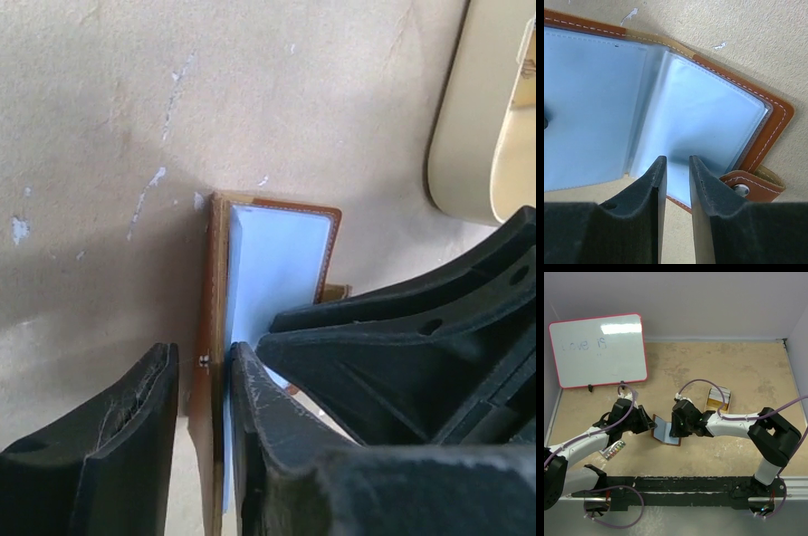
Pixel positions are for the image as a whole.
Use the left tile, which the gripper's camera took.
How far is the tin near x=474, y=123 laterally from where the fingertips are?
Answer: 0.148 metres right
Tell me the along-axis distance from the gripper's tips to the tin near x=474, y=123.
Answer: 0.165 metres
